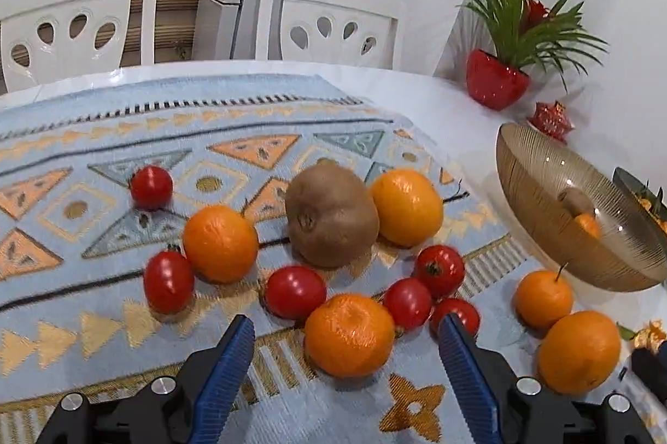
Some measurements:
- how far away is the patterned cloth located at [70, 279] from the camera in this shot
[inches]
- Estimated at 5.6 inches.
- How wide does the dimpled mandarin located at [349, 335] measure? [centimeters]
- 4.2 centimeters wide.
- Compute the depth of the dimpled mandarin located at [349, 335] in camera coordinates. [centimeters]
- About 14.6 centimeters from the camera.
